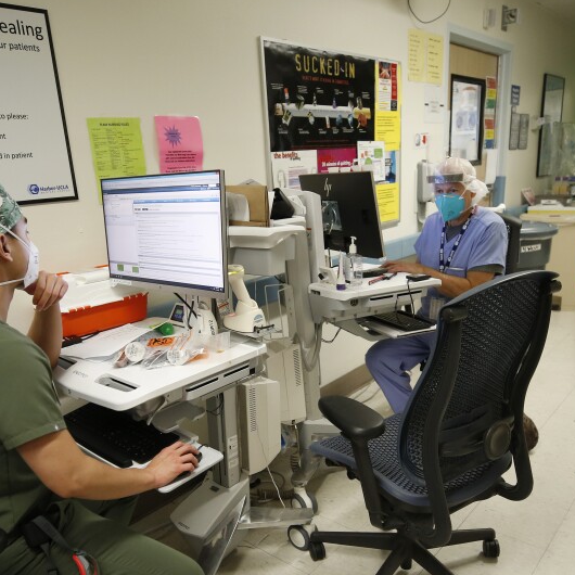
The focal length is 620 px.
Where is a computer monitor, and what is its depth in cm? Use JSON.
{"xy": [168, 231], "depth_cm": 207.9}
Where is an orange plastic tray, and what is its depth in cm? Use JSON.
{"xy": [105, 316], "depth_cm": 231.3}
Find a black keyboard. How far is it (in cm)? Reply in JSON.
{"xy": [116, 435], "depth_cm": 185.1}
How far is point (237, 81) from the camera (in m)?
2.81
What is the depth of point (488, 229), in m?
2.73
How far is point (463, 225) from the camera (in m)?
2.86
